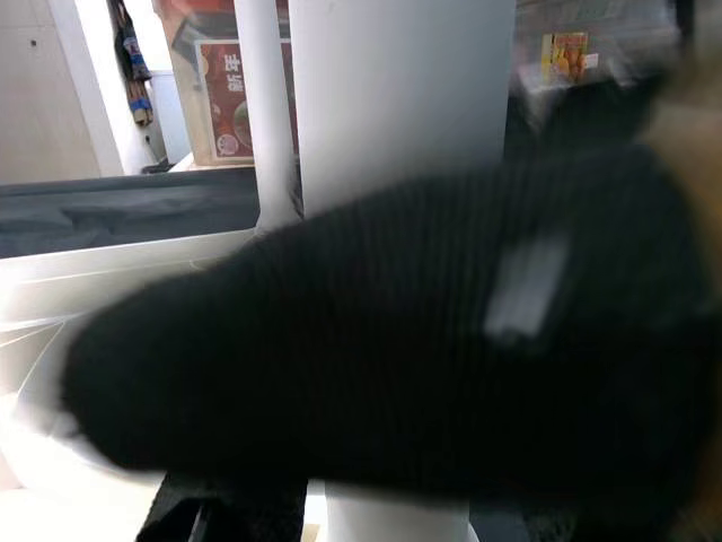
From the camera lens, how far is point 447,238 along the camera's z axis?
0.068 metres

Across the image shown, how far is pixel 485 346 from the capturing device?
0.068 m

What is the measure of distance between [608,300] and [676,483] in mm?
29

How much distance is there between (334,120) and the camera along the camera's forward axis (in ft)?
0.230

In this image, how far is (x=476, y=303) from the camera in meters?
0.068

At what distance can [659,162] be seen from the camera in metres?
0.070

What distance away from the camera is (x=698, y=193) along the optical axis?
6.9cm

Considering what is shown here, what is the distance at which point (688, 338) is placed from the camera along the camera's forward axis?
6.8cm

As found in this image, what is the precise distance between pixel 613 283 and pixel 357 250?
0.129 feet

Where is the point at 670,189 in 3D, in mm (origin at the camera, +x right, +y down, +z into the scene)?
(47, -12, 69)

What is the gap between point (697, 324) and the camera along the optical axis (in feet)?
0.224

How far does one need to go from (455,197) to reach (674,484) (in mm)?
55

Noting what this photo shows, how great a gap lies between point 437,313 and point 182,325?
0.040m

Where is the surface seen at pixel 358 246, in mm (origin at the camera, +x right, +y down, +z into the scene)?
(-1, -4, 69)

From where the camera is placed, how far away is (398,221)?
69 mm

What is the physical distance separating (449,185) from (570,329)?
2.8cm

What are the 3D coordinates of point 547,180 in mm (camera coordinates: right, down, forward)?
(27, -14, 68)
